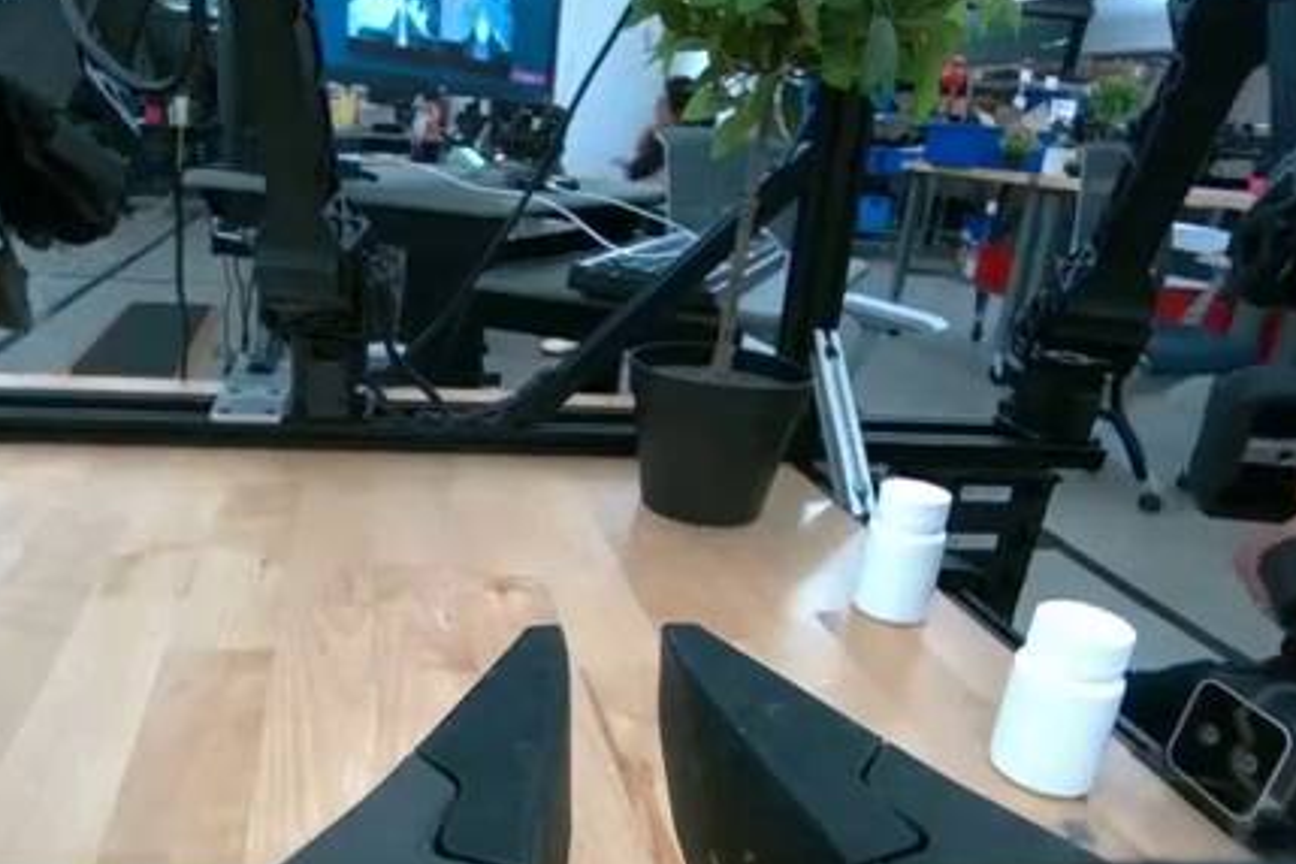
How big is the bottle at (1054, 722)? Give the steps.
Physical size ≈ 7.8 cm
Edges: (1036, 789), (1088, 606)
Size in the image = √((1088 - 1036)² + (789 - 606)²) = 190 px
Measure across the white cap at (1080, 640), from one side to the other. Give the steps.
Physical size ≈ 3.0 cm
Edges: (1071, 679), (1089, 605)
Size in the image = √((1089 - 1071)² + (679 - 605)²) = 76 px
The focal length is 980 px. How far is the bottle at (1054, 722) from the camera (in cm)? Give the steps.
Distance from the camera = focal length · physical size / size in the image = 980 · 7.8 / 190 = 40.2 cm
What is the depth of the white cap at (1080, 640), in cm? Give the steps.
Distance from the camera = focal length · physical size / size in the image = 980 · 3.0 / 76 = 38.7 cm
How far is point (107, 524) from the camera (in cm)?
58.1
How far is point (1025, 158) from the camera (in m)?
3.681
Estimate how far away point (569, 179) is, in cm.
130.8
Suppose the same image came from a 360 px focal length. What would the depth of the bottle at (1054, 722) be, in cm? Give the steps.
Distance from the camera = focal length · physical size / size in the image = 360 · 7.8 / 190 = 14.8 cm
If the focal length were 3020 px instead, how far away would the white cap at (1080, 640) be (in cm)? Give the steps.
Distance from the camera = focal length · physical size / size in the image = 3020 · 3.0 / 76 = 119.2 cm
